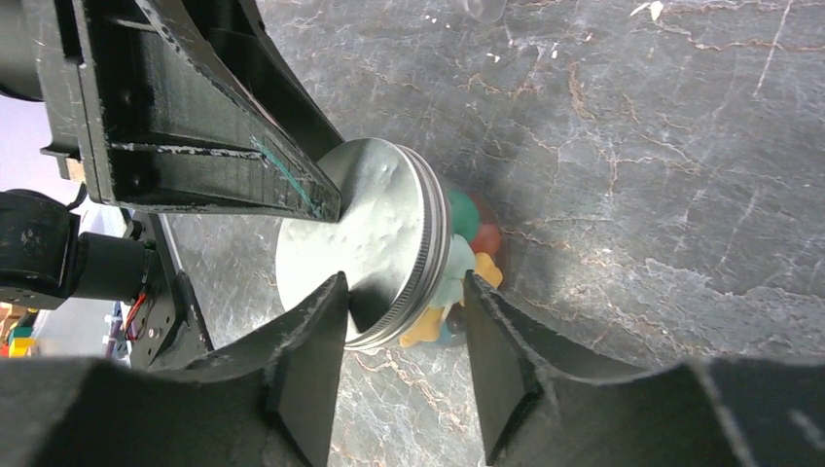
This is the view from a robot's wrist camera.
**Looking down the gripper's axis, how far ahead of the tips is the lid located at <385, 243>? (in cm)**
0.9 cm

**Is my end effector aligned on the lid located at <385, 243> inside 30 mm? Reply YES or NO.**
YES

